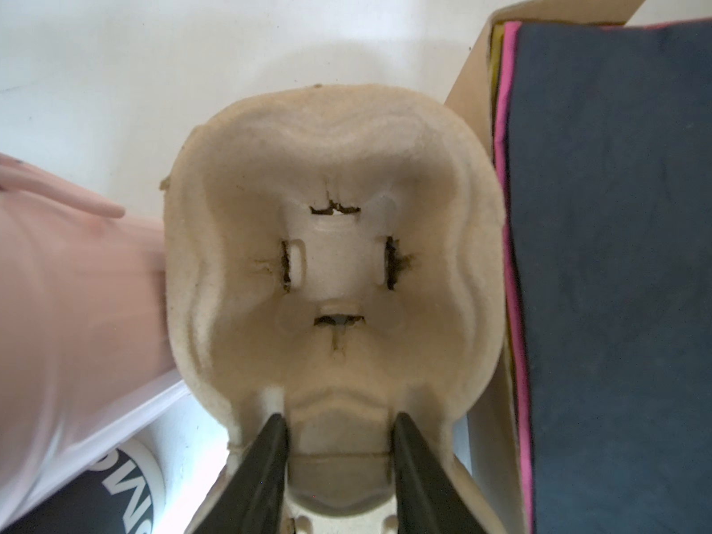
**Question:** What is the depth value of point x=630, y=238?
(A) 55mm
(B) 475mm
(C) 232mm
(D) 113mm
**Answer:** D

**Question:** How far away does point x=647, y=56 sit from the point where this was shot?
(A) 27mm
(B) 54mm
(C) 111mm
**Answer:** C

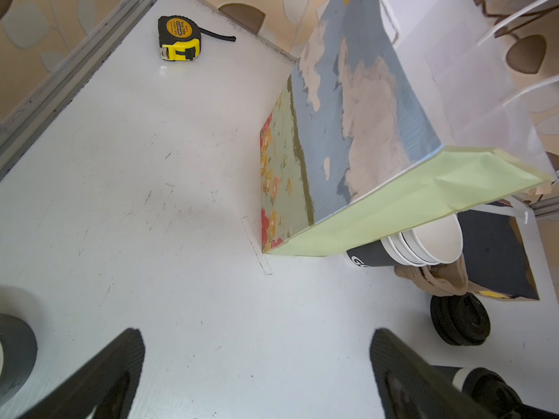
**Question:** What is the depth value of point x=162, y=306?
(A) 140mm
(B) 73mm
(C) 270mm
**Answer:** C

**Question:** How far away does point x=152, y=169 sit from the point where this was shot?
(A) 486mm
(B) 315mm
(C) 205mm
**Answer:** B

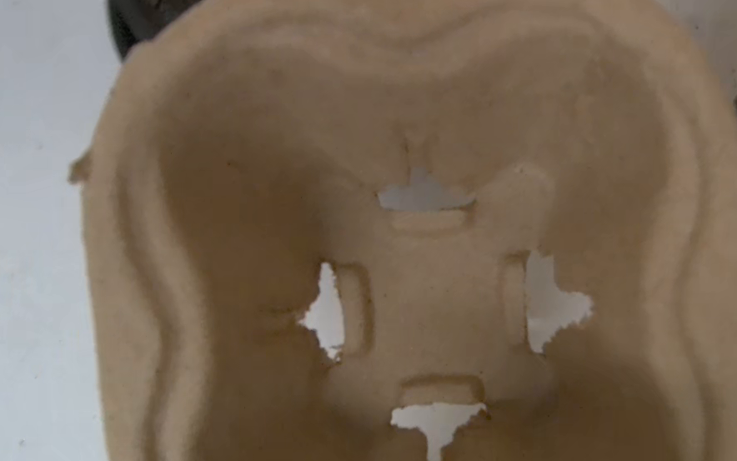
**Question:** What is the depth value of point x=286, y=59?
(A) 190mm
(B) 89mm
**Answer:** B

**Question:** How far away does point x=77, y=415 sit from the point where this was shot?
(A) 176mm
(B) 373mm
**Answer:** A

